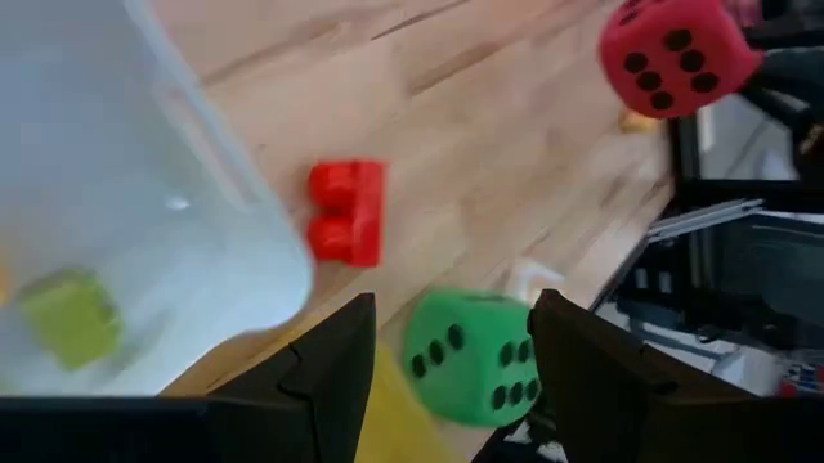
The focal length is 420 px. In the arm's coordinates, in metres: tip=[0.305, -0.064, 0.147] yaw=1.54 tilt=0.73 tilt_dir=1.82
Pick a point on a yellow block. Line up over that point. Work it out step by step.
Yellow block: pixel (390, 439)
Spot straight below the gripper: (302, 255)
Offset right in the picture ≈ 0.096 m
Offset up in the picture ≈ -0.168 m
Picture right, in the arm's axes = (cos(yaw), sin(yaw)) = (cos(1.54), sin(1.54)) = (0.031, 1.000)
Picture up, in the arm's axes = (-sin(yaw), cos(yaw)) = (-1.000, 0.031)
Move = offset right × picture right + offset up × picture up = 0.096 × (0.031, 1.000) + (-0.168) × (-1.000, 0.031) = (0.171, 0.091) m
New position = tip + move = (0.305, -0.064) + (0.171, 0.091) = (0.476, 0.027) m
Length of the move = √(0.171² + 0.091²) = 0.194 m
Lined up before moving (within 0.02 m)? 0.194 ≥ 0.02, so no
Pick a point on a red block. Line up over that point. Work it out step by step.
Red block: pixel (344, 181)
Spot straight below the gripper: (302, 255)
Offset right in the picture ≈ 0.048 m
Offset up in the picture ≈ 0.027 m
Picture right, in the arm's axes = (cos(yaw), sin(yaw)) = (cos(1.54), sin(1.54)) = (0.031, 1.000)
Picture up, in the arm's axes = (-sin(yaw), cos(yaw)) = (-1.000, 0.031)
Move = offset right × picture right + offset up × picture up = 0.048 × (0.031, 1.000) + 0.027 × (-1.000, 0.031) = (-0.026, 0.049) m
New position = tip + move = (0.305, -0.064) + (-0.026, 0.049) = (0.279, -0.015) m
Length of the move = √((-0.026)² + 0.049²) = 0.055 m
Lined up before moving (within 0.02 m)? 0.055 ≥ 0.02, so no
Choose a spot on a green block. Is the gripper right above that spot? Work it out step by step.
Green block: pixel (67, 304)
Spot straight below the gripper: (302, 255)
Offset right in the picture ≈ -0.079 m
Offset up in the picture ≈ -0.018 m
Picture right, in the arm's axes = (cos(yaw), sin(yaw)) = (cos(1.54), sin(1.54)) = (0.031, 1.000)
Picture up, in the arm's axes = (-sin(yaw), cos(yaw)) = (-1.000, 0.031)
Move = offset right × picture right + offset up × picture up = -0.079 × (0.031, 1.000) + (-0.018) × (-1.000, 0.031) = (0.016, -0.080) m
New position = tip + move = (0.305, -0.064) + (0.016, -0.080) = (0.321, -0.144) m
Length of the move = √(0.016² + (-0.080)²) = 0.082 m
Lined up (within 0.02 m)? 0.082 ≥ 0.02, so no
